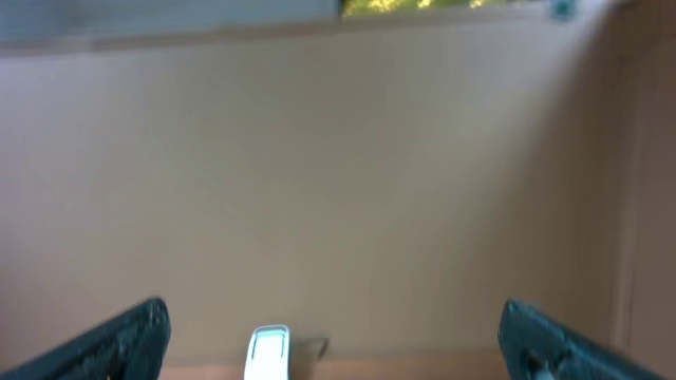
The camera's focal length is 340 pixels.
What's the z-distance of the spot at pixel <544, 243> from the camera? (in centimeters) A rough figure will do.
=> 77 centimeters
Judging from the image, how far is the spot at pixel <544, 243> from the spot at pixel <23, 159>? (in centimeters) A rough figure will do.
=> 121 centimeters
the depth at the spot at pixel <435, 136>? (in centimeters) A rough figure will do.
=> 74 centimeters
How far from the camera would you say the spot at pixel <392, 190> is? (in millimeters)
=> 763 millimeters
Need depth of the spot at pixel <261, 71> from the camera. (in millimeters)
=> 729 millimeters
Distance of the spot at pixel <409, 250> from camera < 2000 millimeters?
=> yes
